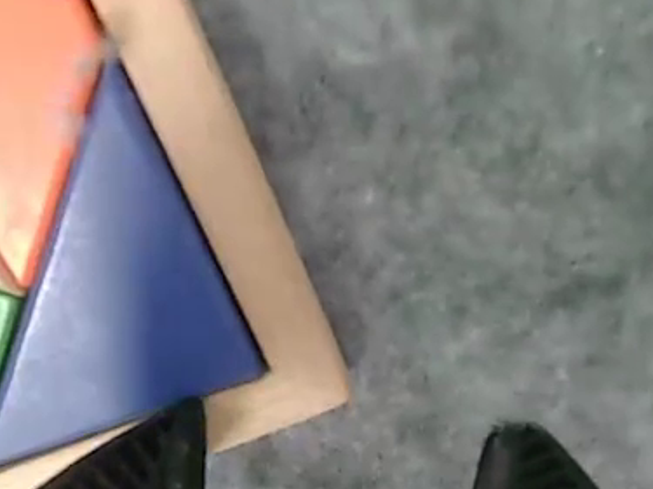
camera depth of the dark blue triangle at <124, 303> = 11.0 centimetres.
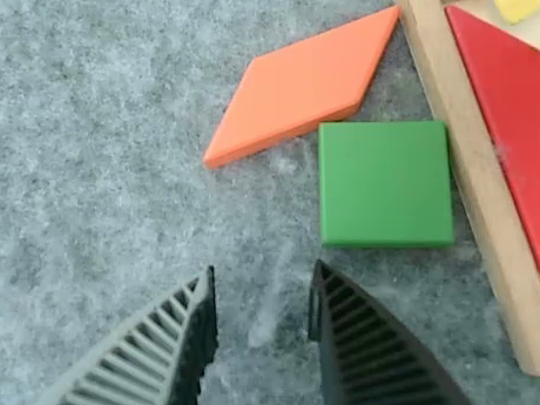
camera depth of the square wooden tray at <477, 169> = 14.7 centimetres.
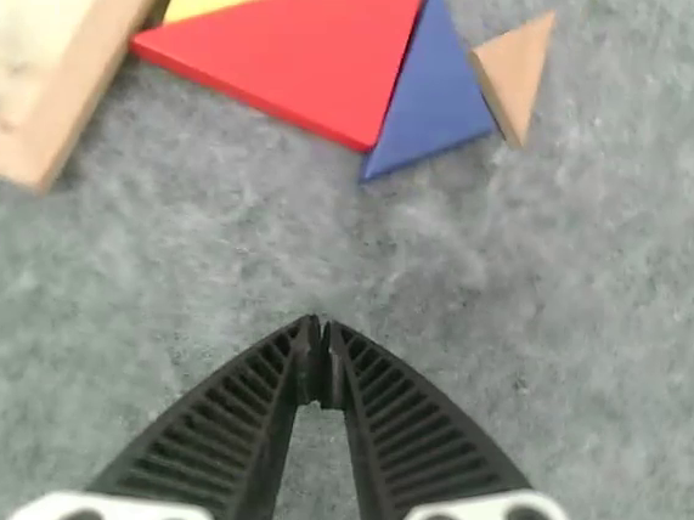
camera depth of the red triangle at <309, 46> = 15.4 centimetres.
